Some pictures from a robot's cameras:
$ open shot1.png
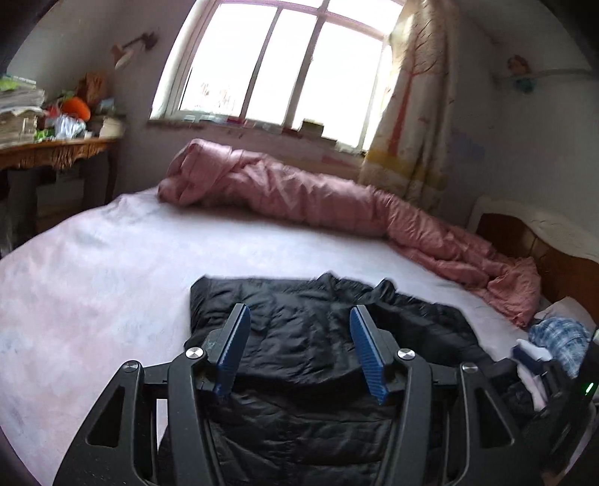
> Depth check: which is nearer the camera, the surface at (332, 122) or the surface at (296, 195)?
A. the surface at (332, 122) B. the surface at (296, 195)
B
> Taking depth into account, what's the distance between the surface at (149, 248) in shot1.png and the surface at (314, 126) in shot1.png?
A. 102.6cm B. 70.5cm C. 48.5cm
A
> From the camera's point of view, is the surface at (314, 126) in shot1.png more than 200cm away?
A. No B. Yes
A
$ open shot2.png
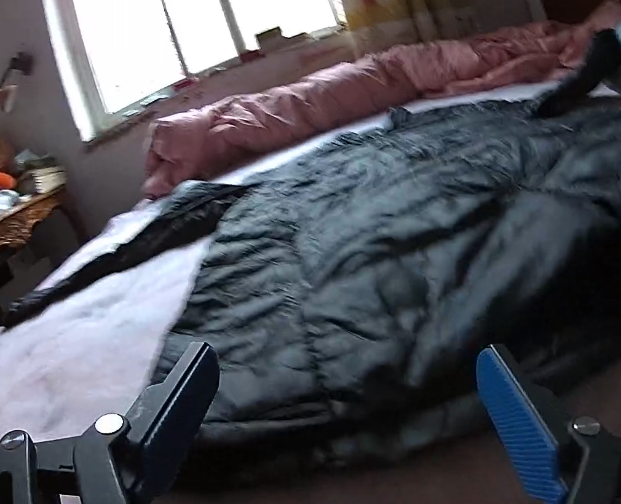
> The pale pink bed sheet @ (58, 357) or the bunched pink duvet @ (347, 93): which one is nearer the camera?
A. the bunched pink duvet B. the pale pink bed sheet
B
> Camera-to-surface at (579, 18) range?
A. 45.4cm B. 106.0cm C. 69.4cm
B
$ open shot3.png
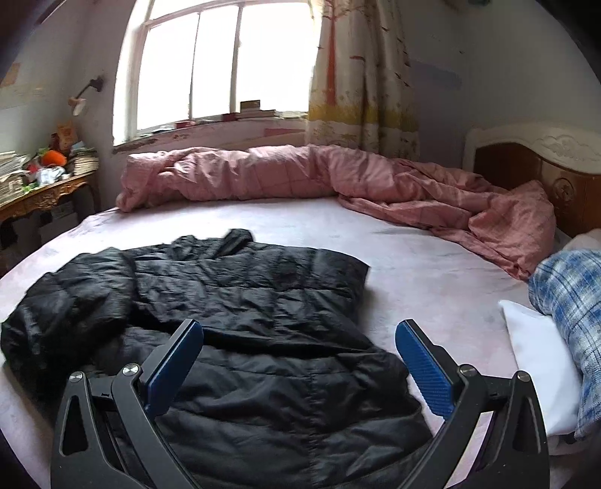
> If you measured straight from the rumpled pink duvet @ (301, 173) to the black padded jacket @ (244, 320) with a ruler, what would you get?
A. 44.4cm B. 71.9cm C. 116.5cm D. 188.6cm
B
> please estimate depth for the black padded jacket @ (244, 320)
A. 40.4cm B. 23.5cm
B
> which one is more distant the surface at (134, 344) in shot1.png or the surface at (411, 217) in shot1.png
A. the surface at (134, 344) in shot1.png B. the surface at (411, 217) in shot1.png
B
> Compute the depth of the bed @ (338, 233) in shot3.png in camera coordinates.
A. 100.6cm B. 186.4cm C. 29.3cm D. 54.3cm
D
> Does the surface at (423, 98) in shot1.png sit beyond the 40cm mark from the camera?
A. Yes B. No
A
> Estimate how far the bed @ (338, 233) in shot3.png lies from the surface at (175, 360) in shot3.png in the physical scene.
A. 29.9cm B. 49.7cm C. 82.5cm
B
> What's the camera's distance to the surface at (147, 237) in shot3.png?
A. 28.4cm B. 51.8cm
B
